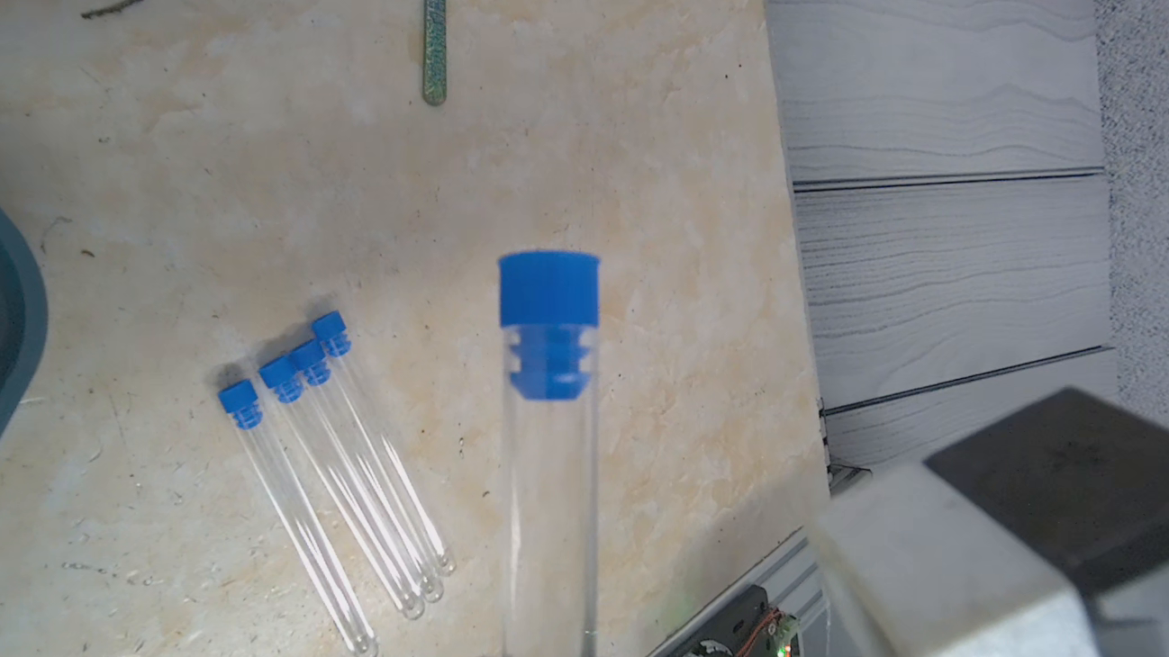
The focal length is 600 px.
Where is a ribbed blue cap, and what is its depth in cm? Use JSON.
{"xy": [548, 283], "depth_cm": 8.0}
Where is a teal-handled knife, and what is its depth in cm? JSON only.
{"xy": [434, 24], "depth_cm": 35.6}
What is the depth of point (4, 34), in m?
0.245
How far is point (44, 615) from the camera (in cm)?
25.2
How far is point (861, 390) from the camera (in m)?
0.657
